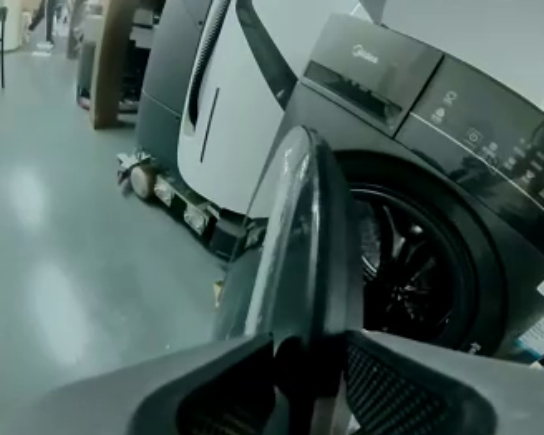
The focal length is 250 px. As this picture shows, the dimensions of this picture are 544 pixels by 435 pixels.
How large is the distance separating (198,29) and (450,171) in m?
0.738

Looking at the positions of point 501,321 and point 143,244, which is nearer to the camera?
point 501,321

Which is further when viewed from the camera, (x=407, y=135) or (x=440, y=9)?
(x=440, y=9)

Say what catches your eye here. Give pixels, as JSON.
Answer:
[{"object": "door", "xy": [299, 223]}, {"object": "drum", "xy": [410, 266]}]

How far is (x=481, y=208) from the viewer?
0.239 m

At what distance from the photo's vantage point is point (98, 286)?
0.715 meters

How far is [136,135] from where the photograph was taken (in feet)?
3.014

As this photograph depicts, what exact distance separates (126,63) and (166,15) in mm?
872

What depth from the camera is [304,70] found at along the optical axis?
0.376 m

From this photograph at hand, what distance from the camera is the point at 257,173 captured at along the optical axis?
0.712m

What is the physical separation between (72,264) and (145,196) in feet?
1.296

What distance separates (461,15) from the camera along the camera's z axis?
3.011 feet

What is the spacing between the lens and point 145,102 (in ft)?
2.718

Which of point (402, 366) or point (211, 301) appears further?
point (211, 301)

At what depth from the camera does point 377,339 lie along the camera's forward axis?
96 millimetres

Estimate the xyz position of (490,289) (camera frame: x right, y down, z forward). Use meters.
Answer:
(0.280, 0.098, 0.249)

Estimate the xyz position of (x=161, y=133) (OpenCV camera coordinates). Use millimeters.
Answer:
(-384, -285, 816)

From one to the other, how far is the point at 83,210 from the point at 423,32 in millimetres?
1923
